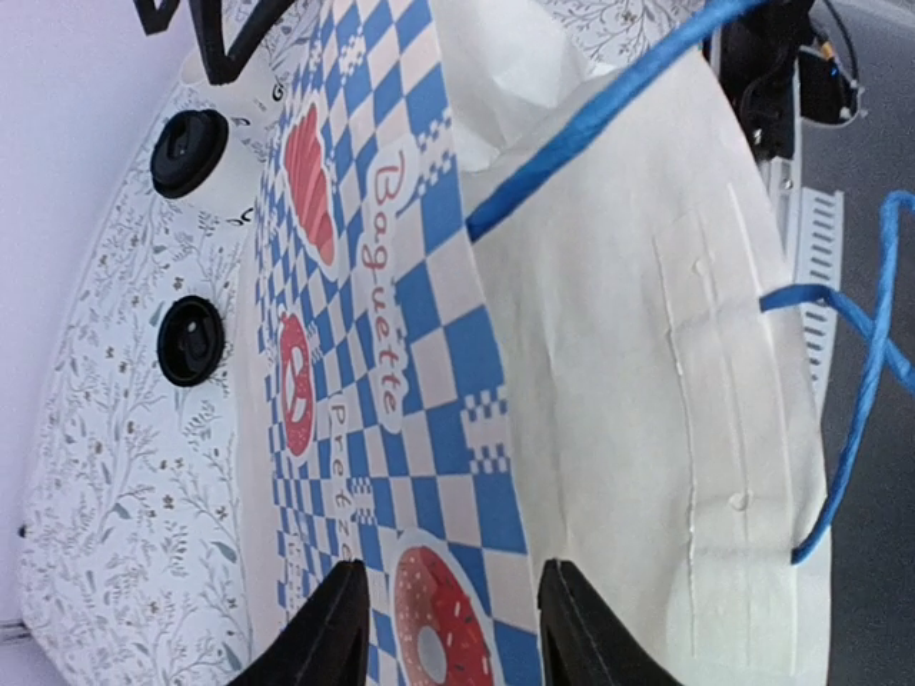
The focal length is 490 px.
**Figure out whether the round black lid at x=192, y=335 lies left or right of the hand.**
left

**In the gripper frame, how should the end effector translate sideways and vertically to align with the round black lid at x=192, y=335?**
left 26.6 cm, then down 10.4 cm

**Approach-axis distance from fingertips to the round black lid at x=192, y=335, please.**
around 33.9 cm

